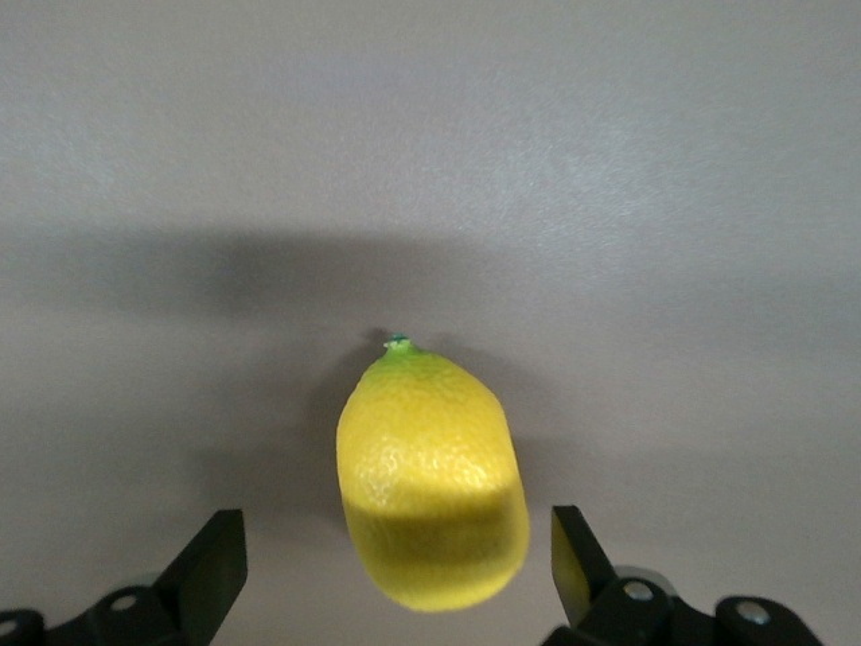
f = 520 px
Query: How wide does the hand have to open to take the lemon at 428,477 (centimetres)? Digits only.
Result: 5
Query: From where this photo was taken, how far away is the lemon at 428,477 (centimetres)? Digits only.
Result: 14
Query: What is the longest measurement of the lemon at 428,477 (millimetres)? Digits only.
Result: 86
